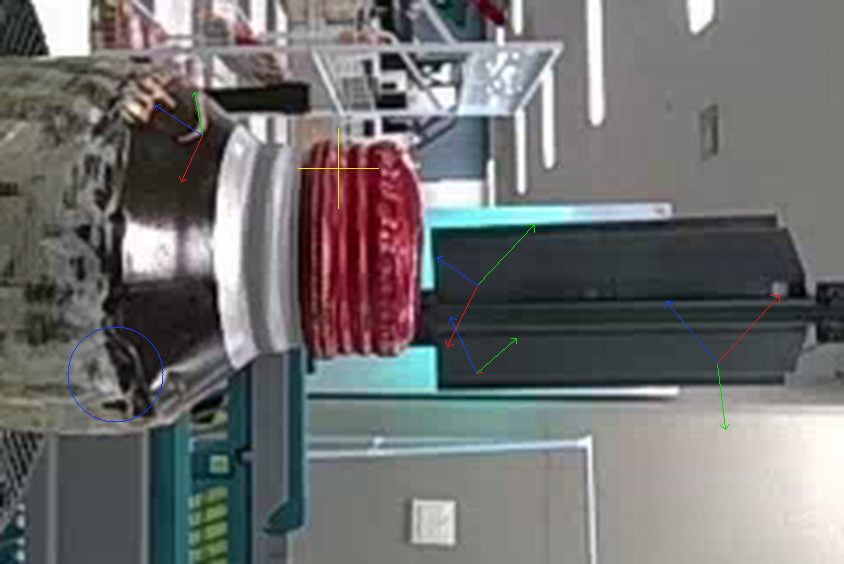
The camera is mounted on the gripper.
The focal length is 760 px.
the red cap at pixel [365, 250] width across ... 2.1 centimetres
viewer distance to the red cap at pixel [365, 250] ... 13.4 centimetres
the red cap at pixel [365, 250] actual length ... 4.0 centimetres
